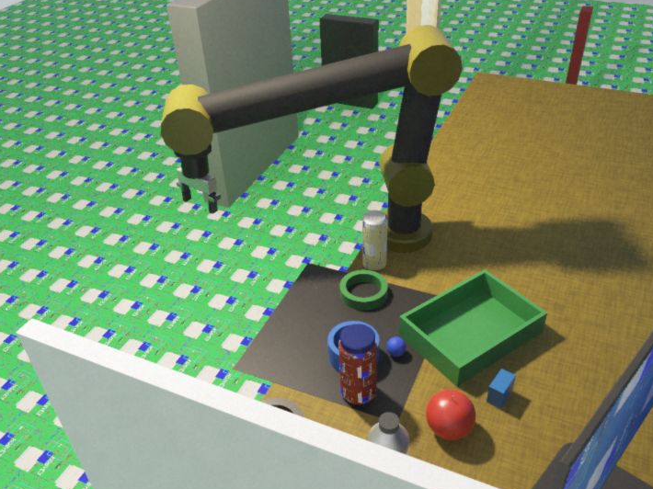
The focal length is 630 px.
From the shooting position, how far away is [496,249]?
145.5 centimetres

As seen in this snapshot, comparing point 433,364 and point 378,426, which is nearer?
point 378,426

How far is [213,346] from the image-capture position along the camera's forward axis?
215.8cm

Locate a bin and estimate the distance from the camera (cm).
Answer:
(471, 326), 126.1 cm

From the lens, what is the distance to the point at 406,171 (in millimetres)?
1334

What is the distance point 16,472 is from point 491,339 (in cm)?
141.9

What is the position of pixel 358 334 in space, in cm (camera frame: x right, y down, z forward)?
(5.3, 15.0, 106.0)

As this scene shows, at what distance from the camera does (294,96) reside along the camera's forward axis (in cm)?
122.7

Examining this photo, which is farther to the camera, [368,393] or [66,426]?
[368,393]

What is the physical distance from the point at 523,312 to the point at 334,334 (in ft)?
1.257

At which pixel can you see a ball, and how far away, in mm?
(395, 346), 1188 mm

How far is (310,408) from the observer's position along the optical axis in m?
1.124

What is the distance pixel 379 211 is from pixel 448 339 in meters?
0.310

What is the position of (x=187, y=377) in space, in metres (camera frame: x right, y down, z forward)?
(-0.120, 0.114, 0.543)

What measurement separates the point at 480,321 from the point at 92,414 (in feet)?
2.760

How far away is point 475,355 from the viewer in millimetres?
1139

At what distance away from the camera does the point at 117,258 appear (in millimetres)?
2565

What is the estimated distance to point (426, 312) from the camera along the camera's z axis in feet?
4.133

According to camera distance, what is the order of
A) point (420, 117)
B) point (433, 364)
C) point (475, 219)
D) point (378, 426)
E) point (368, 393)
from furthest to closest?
point (475, 219), point (420, 117), point (433, 364), point (368, 393), point (378, 426)

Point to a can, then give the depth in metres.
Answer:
(374, 240), 1.355 metres
